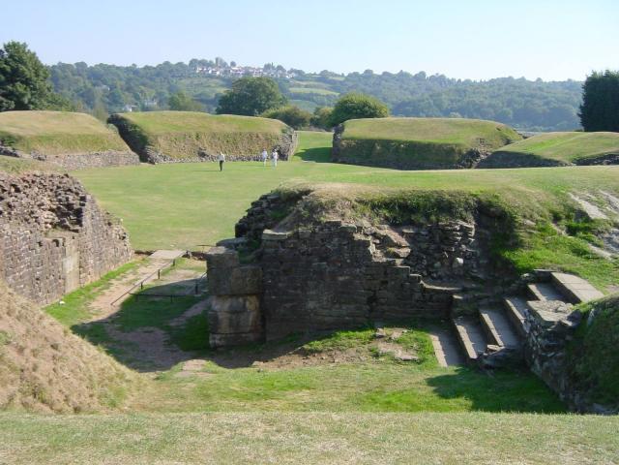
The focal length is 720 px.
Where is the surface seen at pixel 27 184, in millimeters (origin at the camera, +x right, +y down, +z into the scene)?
(-7150, -1214, 18141)

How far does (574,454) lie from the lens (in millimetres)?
7008

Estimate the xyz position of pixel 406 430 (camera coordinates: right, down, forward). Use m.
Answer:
(1.07, 2.17, 7.86)

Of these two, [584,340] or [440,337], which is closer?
[584,340]

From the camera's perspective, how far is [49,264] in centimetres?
1767

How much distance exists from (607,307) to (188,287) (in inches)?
465

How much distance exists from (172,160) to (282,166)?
33.4 ft

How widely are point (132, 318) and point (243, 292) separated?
11.4ft

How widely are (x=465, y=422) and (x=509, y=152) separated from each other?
4412 cm

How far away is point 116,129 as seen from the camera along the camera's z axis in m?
59.0

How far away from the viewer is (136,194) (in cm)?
3475

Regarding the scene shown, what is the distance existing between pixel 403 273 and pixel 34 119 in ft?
145

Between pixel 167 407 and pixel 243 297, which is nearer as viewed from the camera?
pixel 167 407

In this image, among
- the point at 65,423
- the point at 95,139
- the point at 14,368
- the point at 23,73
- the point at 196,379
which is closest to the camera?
the point at 65,423

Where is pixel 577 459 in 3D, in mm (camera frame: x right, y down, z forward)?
(2584, 2184, 6887)

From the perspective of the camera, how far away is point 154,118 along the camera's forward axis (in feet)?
204

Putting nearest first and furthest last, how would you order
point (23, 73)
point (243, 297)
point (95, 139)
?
point (243, 297) < point (95, 139) < point (23, 73)

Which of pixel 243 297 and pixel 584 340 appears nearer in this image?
pixel 584 340

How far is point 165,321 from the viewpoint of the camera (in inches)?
659

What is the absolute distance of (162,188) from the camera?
3722cm

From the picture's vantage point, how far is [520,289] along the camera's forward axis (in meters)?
14.0

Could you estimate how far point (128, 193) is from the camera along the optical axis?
35.0 m

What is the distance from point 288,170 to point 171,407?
123ft
